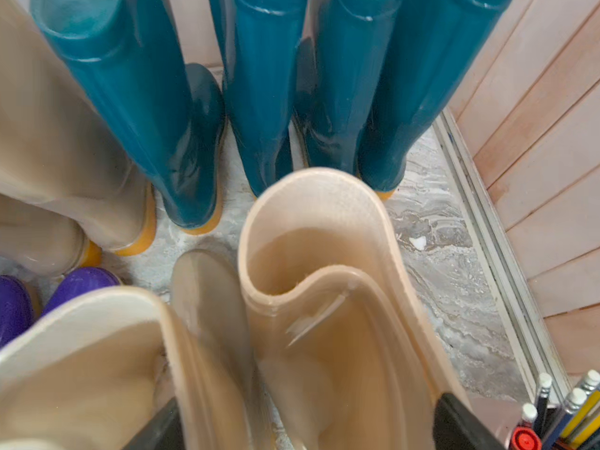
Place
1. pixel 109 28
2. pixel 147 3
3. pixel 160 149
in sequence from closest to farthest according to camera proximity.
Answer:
1. pixel 109 28
2. pixel 147 3
3. pixel 160 149

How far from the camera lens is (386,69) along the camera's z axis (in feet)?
0.847

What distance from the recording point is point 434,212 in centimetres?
41.8

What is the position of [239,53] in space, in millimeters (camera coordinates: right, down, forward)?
(-40, -105, 214)

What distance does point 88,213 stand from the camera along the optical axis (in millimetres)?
301

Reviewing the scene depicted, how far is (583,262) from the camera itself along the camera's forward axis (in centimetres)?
34.5

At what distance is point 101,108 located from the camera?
196 millimetres

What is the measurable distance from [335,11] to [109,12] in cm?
12.0

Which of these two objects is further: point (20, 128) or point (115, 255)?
point (115, 255)

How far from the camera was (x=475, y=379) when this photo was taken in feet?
1.101

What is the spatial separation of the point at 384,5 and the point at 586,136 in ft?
0.991

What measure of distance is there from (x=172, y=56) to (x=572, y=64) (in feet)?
1.300

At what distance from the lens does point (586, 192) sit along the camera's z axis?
33.3cm

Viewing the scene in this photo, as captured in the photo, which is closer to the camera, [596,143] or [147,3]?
[147,3]

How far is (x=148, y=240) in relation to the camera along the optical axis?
39.3cm

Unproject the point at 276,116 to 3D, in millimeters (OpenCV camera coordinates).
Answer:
(-18, -79, 253)

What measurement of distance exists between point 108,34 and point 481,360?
0.420m

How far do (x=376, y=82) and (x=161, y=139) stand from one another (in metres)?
0.160

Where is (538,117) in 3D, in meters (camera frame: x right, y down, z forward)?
(0.292, -0.122, 0.375)

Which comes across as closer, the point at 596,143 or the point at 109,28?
the point at 109,28

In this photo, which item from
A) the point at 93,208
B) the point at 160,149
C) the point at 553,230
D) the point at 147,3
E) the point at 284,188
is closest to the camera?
the point at 284,188

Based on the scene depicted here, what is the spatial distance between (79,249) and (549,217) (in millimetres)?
552

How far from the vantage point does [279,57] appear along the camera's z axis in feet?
0.672
